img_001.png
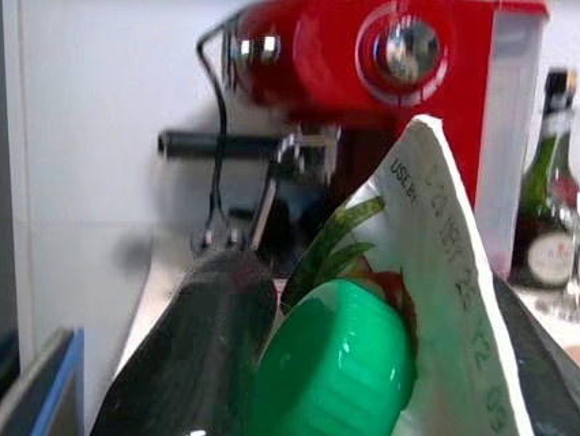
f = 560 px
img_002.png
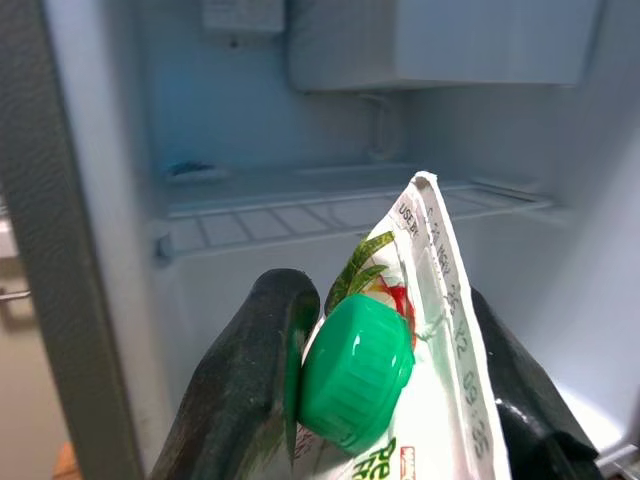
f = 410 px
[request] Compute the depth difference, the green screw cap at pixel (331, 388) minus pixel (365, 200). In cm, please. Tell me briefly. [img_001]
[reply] Roughly -2.8 cm.
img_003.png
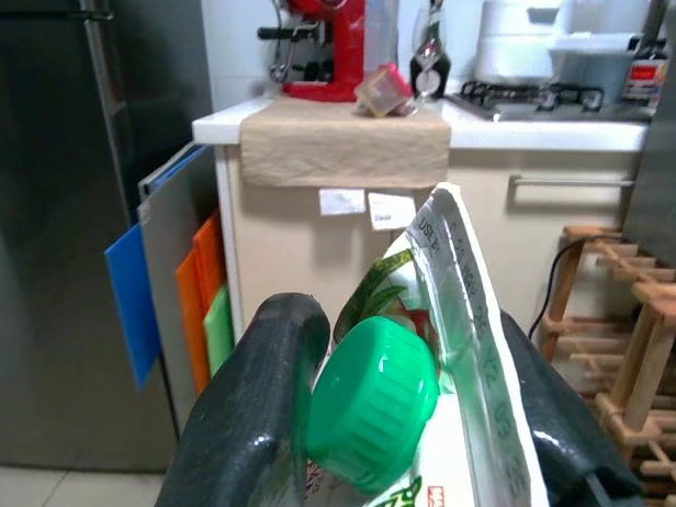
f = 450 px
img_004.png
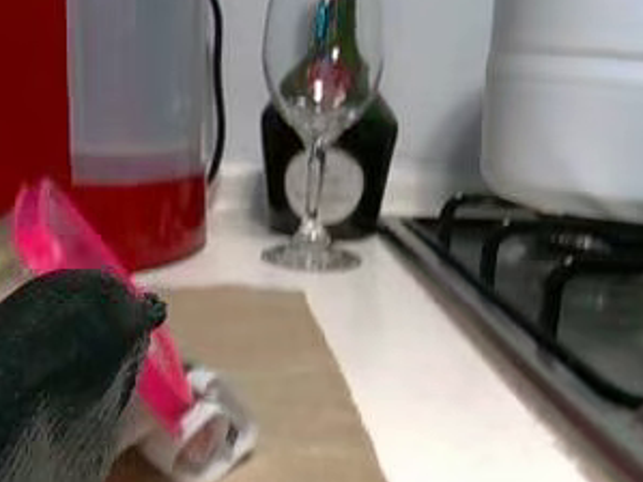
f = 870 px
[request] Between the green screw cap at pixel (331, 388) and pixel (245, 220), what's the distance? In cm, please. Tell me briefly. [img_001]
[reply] It comes to 52.2 cm.
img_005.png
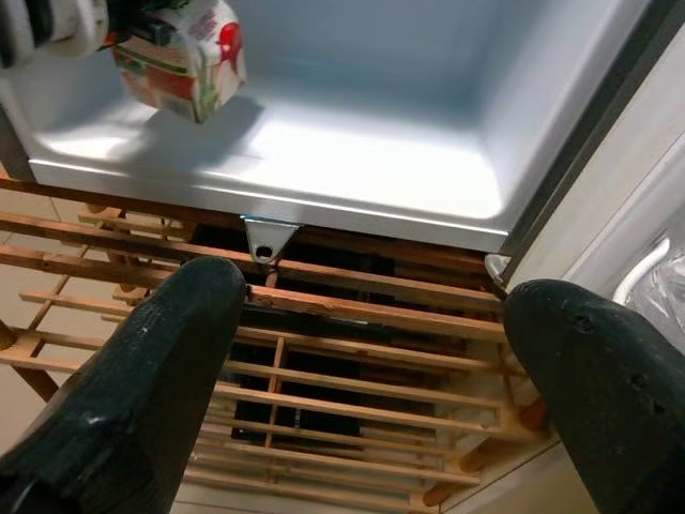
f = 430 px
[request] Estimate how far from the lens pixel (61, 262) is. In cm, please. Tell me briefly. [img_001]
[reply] Somewhere near 61.4 cm.
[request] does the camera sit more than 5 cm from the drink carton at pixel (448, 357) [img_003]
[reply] Yes
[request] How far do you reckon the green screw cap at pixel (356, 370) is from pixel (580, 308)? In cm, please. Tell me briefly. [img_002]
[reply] The distance is about 37.5 cm.
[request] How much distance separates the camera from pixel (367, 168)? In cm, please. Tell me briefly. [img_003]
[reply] Approximately 70.9 cm.
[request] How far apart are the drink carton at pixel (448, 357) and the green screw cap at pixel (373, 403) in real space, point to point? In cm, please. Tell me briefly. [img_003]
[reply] 1.8 cm
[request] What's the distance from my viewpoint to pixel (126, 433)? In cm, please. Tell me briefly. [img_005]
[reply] 5.6 cm.
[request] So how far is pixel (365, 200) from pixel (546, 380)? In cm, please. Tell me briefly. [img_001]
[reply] It's about 4.5 cm.
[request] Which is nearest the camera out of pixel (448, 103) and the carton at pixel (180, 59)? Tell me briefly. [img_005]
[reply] The carton at pixel (180, 59) is the nearer one.
